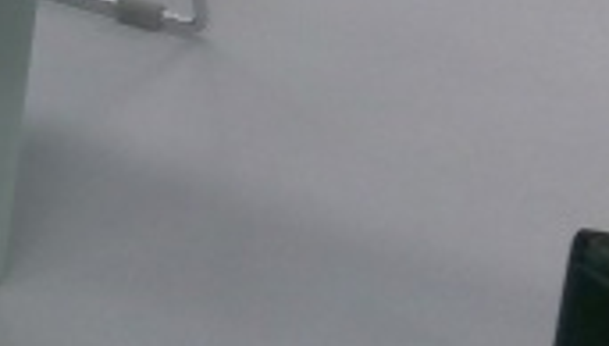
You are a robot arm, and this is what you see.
> Estimate how far from the lens the spot at pixel [105, 16] is.
(1) 182 mm (2) 505 mm (3) 303 mm
3
> What distance is the spot at pixel [179, 69] from the camera at?
(1) 583 mm (2) 1225 mm (3) 132 mm (4) 278 mm
4
> If I'm looking through this camera, how far away is the spot at pixel [194, 269]?
(1) 112 mm (2) 368 mm (3) 203 mm
3
> Depth ordering question: the spot at pixel [365, 308] in front of the spot at pixel [197, 83] relative to the camera?
(1) No (2) Yes
2
